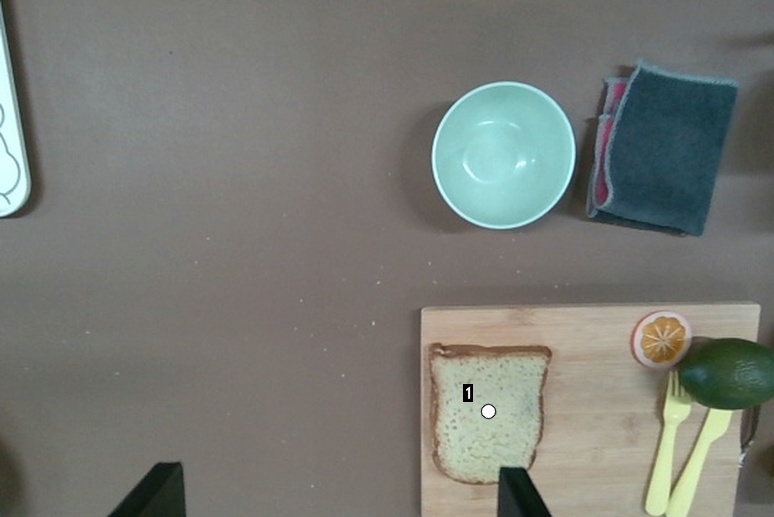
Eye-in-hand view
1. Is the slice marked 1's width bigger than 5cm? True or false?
true
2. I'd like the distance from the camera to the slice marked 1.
51.9cm
